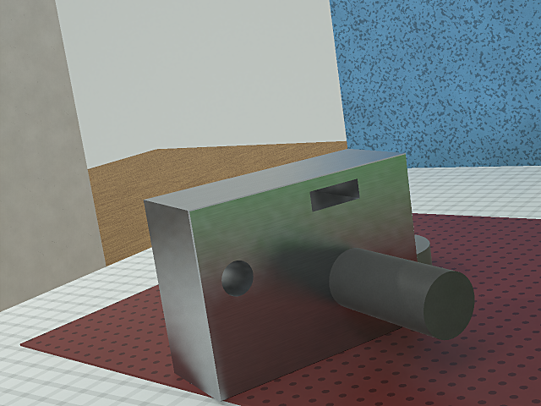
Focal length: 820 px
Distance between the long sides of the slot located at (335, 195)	1.0cm
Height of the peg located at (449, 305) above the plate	6.7cm
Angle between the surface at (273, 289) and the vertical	0°
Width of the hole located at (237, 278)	1.7cm
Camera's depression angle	12°
